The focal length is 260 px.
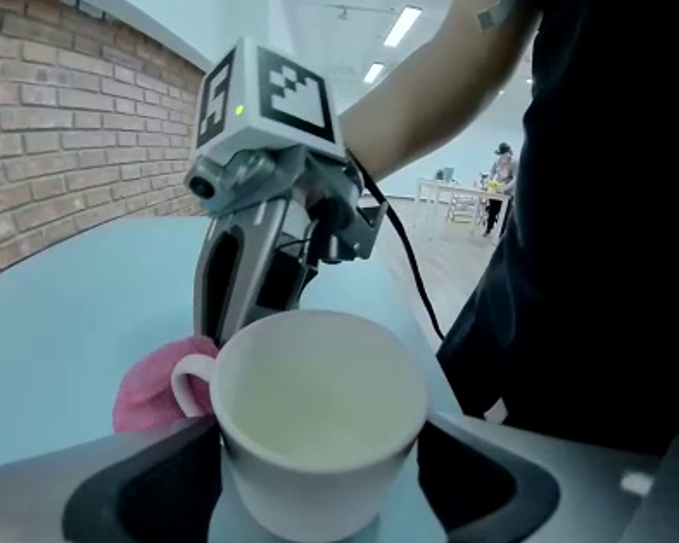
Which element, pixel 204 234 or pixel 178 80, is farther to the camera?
pixel 178 80

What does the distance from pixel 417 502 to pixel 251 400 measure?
12.3cm

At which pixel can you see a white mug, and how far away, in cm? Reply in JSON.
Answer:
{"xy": [315, 421], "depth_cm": 9.0}

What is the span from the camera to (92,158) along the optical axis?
0.534m

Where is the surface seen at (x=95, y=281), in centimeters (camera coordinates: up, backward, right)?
(-1.0, -31.0, -38.0)

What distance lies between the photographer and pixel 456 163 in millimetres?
4480

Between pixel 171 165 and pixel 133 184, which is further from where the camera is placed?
pixel 171 165

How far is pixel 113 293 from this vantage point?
286 mm

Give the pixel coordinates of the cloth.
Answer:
(152, 386)

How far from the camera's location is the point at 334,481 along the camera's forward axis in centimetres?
7.6

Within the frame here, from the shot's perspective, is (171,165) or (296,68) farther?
(171,165)

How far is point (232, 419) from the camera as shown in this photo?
0.083m

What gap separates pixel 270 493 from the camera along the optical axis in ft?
0.281

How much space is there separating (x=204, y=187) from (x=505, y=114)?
5.676m

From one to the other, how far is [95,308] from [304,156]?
0.333m

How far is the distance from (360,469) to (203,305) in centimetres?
12.8

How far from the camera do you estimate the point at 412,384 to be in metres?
0.103

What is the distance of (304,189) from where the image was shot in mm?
135

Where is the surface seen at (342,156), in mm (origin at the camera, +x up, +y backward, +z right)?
(65, -142, 3)
